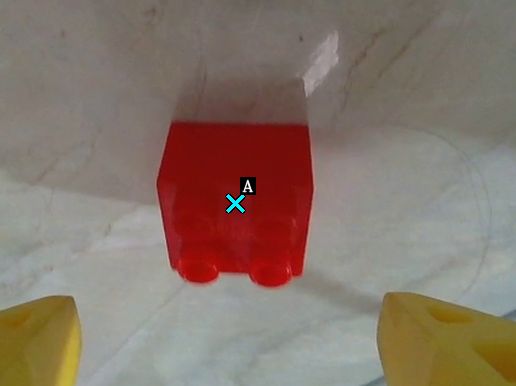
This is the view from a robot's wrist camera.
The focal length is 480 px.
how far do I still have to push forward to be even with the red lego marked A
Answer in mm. approximately 14 millimeters
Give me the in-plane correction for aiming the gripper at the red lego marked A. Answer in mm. right by 2 millimeters and up by 17 millimeters
